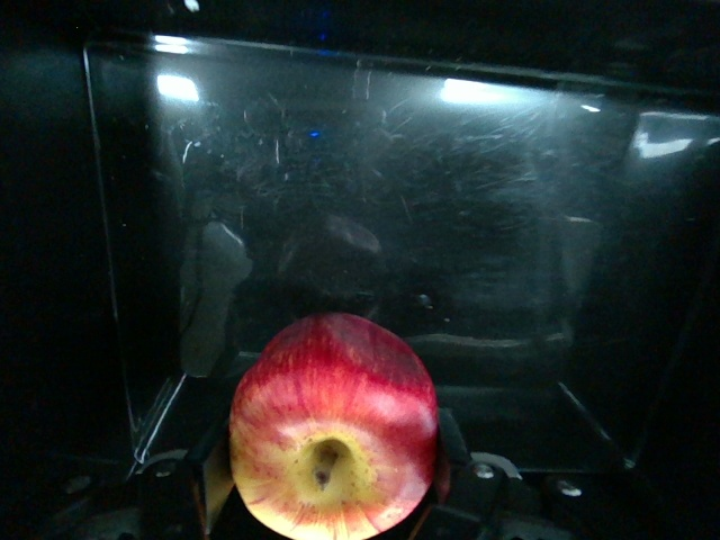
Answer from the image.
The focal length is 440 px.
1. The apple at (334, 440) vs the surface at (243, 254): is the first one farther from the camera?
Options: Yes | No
No
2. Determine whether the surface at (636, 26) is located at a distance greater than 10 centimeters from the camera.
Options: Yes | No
Yes
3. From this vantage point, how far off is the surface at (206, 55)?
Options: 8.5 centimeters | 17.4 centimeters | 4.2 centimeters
17.4 centimeters
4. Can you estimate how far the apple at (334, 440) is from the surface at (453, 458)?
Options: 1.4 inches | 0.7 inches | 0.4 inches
1.4 inches
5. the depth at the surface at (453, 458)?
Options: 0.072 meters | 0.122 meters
0.122 meters
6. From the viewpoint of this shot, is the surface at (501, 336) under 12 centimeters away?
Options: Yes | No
No
